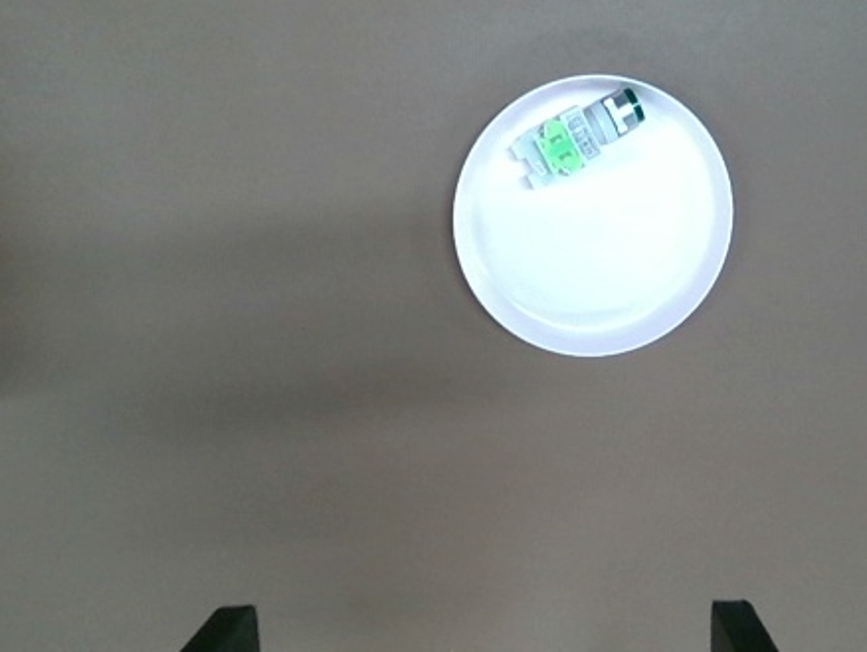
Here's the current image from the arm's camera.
[INFO] remaining fingertip advance to the plate at pixel <592, 264>: 0.372 m.
[INFO] the plate at pixel <592, 264> lateral offset from the jaws: Right by 0.052 m.
